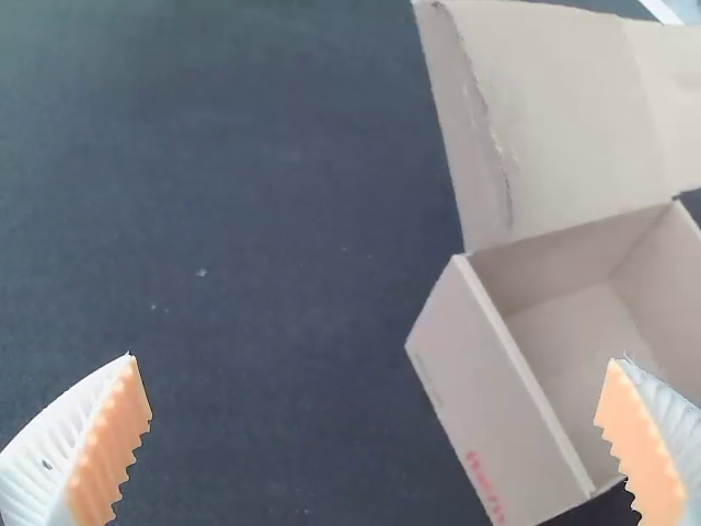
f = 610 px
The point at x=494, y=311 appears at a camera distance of 25.3 centimetres.
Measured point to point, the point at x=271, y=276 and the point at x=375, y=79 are 21.8 centimetres apart.
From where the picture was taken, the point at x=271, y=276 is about 34.6 centimetres away.
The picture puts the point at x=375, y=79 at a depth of 47.9 centimetres.
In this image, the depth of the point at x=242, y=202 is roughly 37.2 centimetres.
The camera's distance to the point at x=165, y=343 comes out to 30.5 centimetres.
